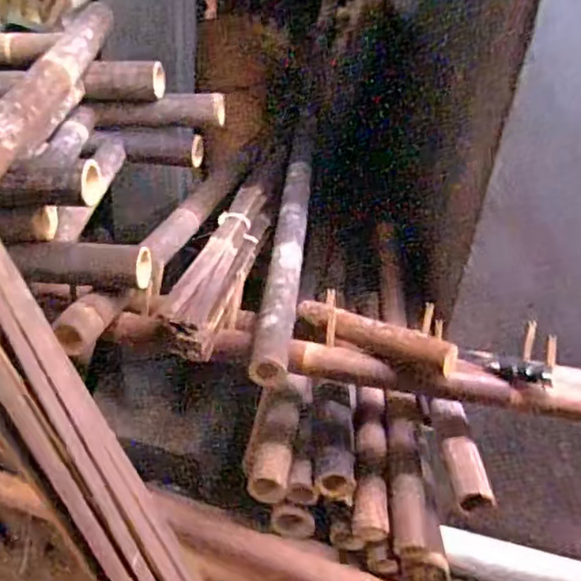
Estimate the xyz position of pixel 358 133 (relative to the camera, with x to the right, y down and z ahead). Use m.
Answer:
(0.169, -0.402, 1.621)

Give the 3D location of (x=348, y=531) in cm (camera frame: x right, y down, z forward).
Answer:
(10.9, 47.2, 125.6)

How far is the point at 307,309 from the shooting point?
3.930ft

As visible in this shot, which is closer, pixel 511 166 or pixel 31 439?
pixel 31 439

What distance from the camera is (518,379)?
1091mm

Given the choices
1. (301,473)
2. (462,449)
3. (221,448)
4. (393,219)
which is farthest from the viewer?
(393,219)

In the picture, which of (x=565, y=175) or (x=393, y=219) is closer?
(x=565, y=175)

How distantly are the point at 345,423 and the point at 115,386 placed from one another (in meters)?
0.499

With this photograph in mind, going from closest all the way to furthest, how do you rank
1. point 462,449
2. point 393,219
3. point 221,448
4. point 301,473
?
point 462,449 → point 301,473 → point 221,448 → point 393,219

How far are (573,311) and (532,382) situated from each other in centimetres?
32.4

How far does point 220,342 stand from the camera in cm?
114.0

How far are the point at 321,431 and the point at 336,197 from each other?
2.130 ft

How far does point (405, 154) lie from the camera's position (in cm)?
154.2

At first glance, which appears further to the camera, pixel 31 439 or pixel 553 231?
pixel 553 231

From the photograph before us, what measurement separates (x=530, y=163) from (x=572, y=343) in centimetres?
38.7

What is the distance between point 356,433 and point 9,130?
883 millimetres

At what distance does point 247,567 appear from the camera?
1297 millimetres

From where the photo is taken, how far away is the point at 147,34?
59.47 inches

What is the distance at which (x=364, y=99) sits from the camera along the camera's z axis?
163.2 centimetres

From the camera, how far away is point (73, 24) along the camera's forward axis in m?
1.387

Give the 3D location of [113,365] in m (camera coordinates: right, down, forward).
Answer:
(-0.384, 0.162, 1.317)

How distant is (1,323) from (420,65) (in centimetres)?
134.2

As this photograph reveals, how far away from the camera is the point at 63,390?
0.440 m
